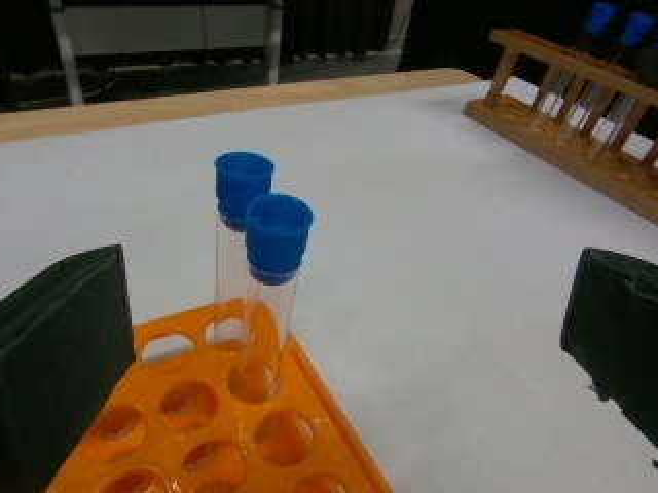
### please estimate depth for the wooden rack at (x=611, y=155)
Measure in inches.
16.6 inches

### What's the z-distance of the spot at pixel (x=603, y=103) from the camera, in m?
0.424 meters

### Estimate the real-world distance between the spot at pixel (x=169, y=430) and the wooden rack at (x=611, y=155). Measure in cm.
44.5 centimeters

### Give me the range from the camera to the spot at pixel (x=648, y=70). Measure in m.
0.347 meters

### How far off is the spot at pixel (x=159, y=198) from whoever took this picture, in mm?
298 millimeters

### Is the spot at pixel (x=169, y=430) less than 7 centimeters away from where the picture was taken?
no

